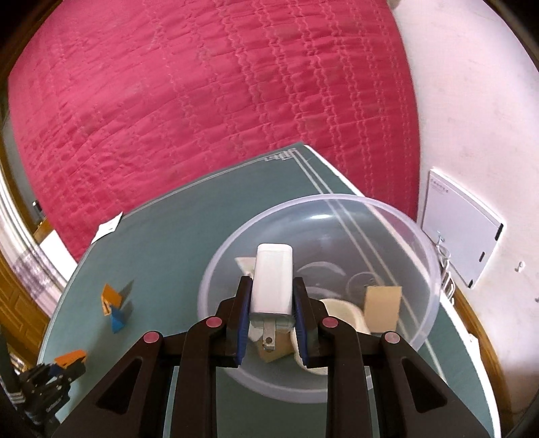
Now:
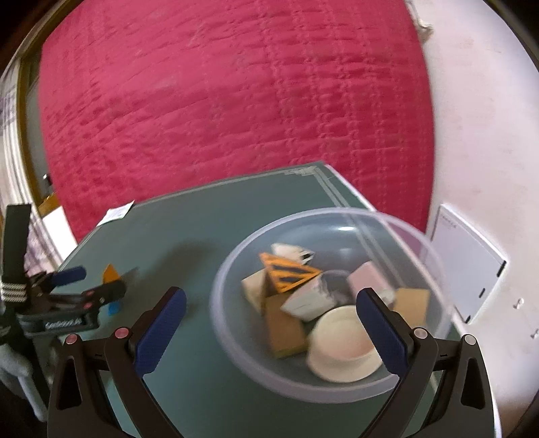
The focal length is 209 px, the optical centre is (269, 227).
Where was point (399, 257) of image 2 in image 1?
[383, 240]
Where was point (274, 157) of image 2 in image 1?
[252, 145]
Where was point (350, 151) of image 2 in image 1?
[329, 127]
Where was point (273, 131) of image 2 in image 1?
[247, 119]
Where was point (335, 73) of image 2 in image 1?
[303, 50]
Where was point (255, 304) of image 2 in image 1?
hidden
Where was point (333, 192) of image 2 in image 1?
[314, 174]
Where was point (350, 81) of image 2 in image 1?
[320, 56]
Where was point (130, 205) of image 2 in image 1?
[119, 216]
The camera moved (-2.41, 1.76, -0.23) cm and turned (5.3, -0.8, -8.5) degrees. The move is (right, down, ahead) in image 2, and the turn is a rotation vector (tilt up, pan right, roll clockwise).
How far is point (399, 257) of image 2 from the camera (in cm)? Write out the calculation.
Match in image 1: (383, 240)
Lens distortion: too large to triangulate
Estimated depth ≈ 20.6 cm
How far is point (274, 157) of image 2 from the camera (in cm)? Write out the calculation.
Match in image 1: (252, 145)
Lens distortion: too large to triangulate
Estimated depth ≈ 60.8 cm
